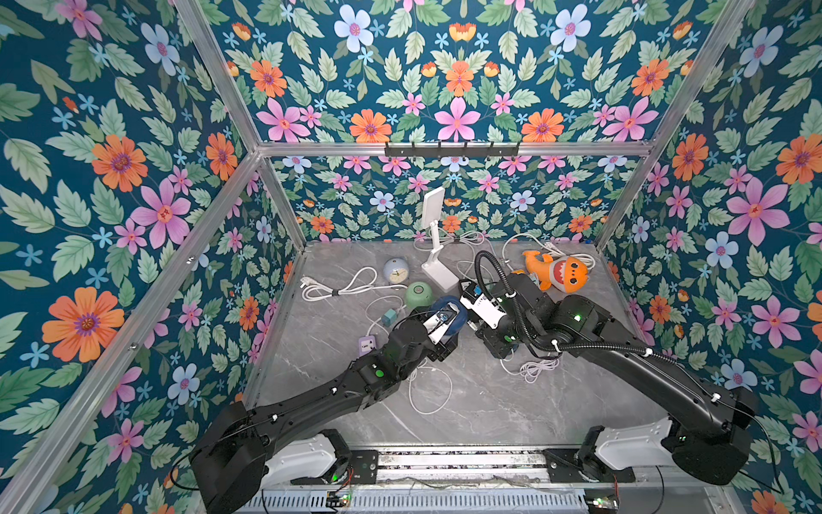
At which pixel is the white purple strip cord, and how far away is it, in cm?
(364, 279), 111.6 cm
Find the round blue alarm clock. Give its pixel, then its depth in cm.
(396, 270), 104.3 cm
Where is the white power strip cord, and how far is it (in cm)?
(551, 248), 117.9 cm
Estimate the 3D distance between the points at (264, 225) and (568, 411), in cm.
108.2
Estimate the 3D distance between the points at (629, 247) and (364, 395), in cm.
102.4
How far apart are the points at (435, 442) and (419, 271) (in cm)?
55.5
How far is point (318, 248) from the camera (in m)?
1.223
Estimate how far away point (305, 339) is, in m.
0.976
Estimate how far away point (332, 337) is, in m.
0.979
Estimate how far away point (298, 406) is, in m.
0.477
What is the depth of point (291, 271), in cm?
120.2
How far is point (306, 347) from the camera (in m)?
0.955
